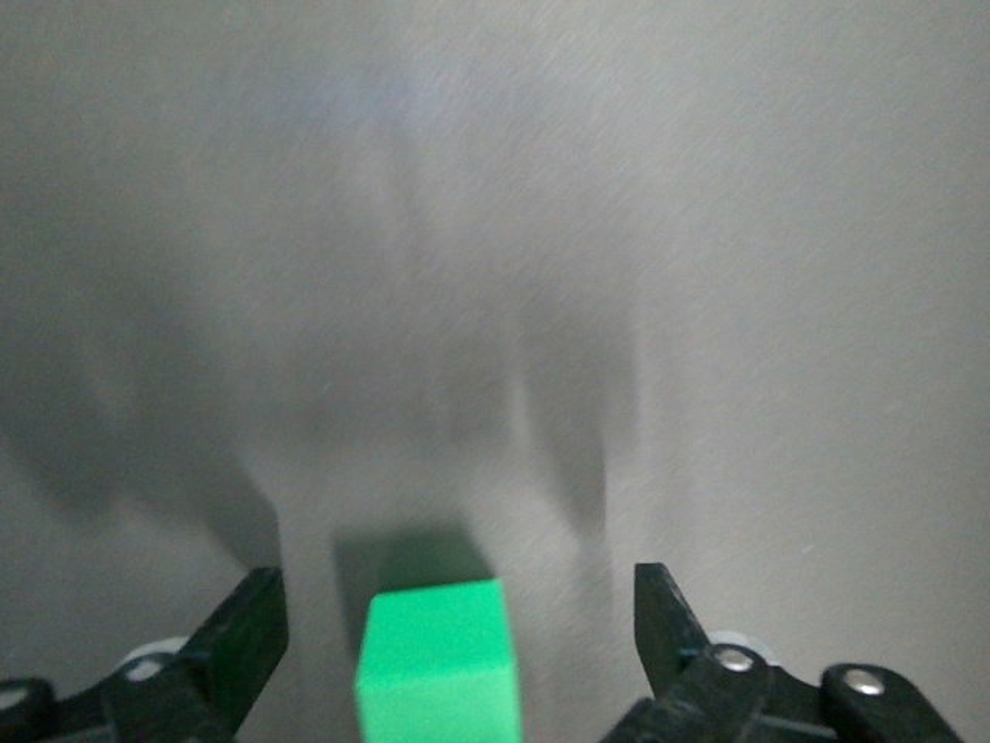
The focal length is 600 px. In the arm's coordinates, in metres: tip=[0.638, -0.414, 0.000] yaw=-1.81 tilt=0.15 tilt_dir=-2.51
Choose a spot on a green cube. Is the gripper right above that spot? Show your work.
Green cube: at (438, 677)
Where the gripper would land: (462, 605)
Error right in the image ≈ -0.008 m
Error up in the image ≈ 0.001 m
Image right, in the arm's axes = (cos(yaw), sin(yaw)) = (cos(-1.81), sin(-1.81)) = (-0.237, -0.972)
Image up, in the arm's axes = (-sin(yaw), cos(yaw)) = (0.972, -0.237)
Move = error right * image right + error up * image up = -0.008 * (-0.237, -0.972) + 0.001 * (0.972, -0.237) = (0.003, 0.008) m
New position = tip + move = (0.638, -0.414) + (0.003, 0.008) = (0.641, -0.406) m
Length of the move = sqrt(0.003^2 + 0.008^2) = 0.009 m
Lined up (within 0.02 m)? 0.009 < 0.02, so yes
